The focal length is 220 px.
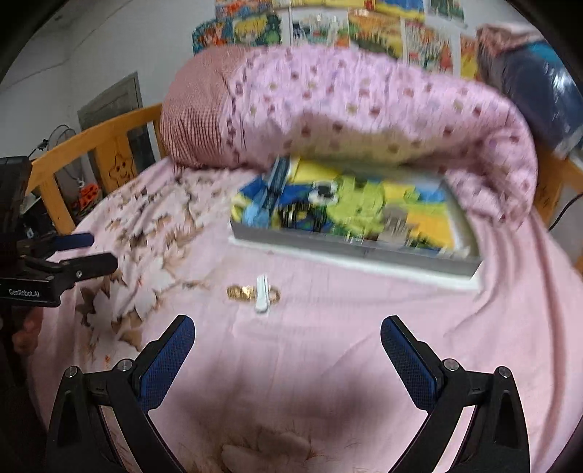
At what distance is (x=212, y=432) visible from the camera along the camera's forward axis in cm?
13.0

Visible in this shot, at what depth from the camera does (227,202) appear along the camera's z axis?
0.400 meters

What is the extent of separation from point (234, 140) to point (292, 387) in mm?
443

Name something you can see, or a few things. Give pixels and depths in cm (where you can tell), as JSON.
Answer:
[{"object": "white clip", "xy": [261, 294], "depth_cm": 24.1}, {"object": "gold chain", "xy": [240, 292]}]

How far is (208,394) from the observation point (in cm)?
15.7

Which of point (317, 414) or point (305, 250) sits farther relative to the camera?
point (305, 250)

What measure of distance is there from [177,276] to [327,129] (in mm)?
333

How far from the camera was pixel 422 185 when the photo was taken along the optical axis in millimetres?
386

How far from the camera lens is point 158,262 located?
28.7 cm

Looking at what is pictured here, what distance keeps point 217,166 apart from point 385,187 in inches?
15.71

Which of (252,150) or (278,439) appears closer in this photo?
(278,439)

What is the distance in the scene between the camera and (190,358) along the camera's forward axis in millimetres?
182

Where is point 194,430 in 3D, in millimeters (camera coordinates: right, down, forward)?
(-77, 146, 130)

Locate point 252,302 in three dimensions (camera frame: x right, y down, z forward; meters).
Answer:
(-0.038, 0.052, 0.235)

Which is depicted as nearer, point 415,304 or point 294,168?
point 415,304

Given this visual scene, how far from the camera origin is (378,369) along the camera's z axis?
0.168m

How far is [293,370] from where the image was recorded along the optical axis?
0.176 m

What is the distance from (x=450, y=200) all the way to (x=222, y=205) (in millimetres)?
428
